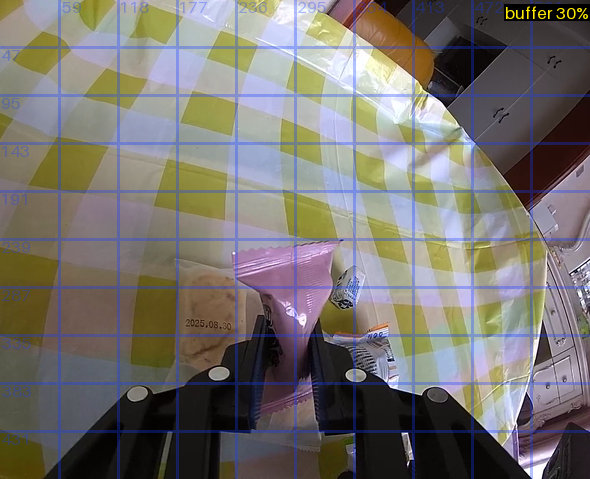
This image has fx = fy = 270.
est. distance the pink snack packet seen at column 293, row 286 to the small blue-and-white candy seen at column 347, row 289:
4.2 inches
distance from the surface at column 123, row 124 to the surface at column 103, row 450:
9.8 inches
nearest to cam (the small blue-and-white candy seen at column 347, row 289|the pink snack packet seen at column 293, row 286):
The pink snack packet
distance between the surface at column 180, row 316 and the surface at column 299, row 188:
7.2 inches
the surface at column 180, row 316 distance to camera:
5.1 inches
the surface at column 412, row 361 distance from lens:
8.7 inches
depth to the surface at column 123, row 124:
7.6 inches
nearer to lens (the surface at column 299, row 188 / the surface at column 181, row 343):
The surface at column 181, row 343
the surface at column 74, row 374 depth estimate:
3.5 inches
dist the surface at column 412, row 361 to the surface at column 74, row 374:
10.7 inches
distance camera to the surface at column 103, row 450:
1.5 inches
